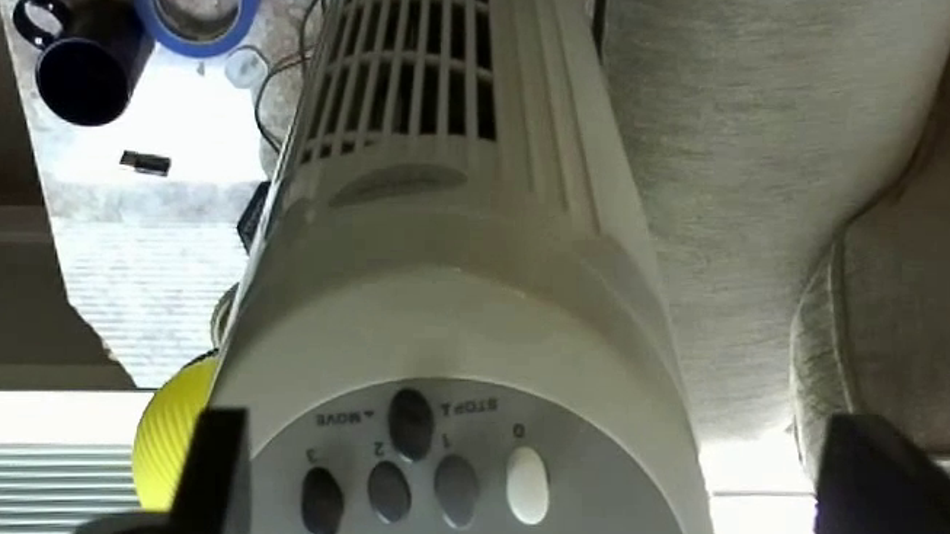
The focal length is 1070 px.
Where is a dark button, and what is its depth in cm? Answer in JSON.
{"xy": [413, 422], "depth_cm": 26.9}
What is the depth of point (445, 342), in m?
0.263
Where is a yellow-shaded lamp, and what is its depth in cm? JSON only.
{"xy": [168, 422], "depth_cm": 76.3}
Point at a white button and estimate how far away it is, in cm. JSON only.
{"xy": [530, 491], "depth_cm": 26.6}
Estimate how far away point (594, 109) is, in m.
0.403
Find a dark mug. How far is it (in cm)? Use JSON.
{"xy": [96, 51], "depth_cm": 92.0}
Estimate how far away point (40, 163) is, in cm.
106.1
